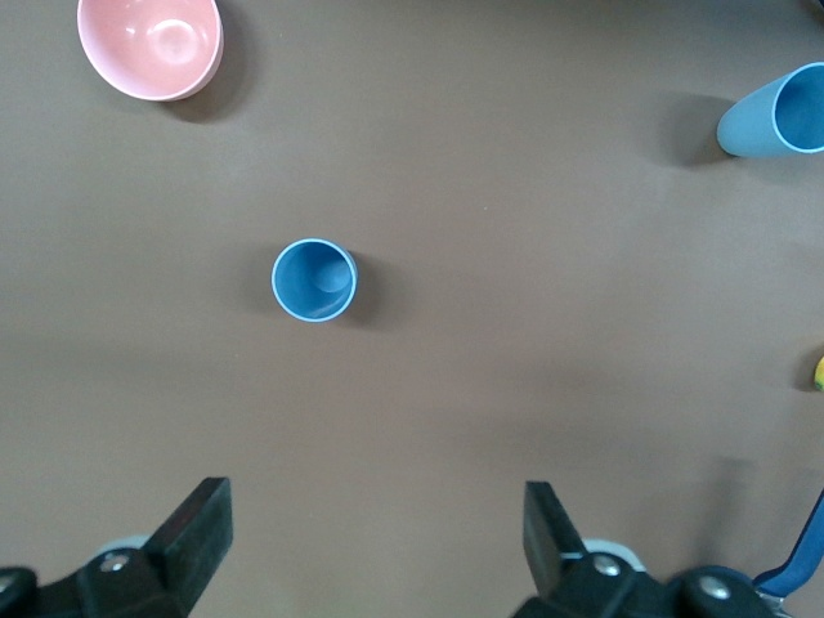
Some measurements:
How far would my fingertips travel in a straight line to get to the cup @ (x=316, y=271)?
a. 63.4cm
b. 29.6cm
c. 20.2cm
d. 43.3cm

d.

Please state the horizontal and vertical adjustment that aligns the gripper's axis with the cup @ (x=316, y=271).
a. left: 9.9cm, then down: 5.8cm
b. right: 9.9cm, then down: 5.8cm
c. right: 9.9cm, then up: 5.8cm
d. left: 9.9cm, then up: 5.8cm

d.

